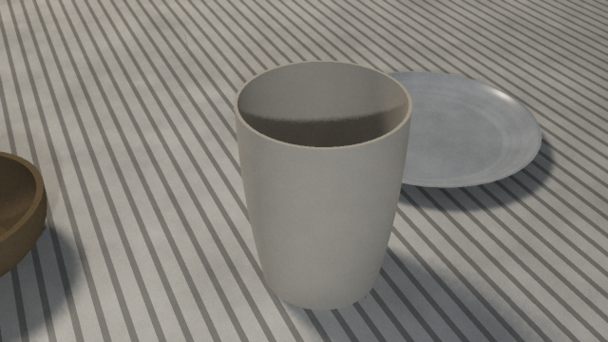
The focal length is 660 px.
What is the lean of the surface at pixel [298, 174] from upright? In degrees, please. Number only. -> 1
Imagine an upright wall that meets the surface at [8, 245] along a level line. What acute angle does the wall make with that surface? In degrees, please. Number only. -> 2
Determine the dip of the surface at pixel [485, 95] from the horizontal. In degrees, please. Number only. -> 28
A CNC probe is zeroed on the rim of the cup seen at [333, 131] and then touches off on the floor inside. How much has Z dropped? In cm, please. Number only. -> 10.3
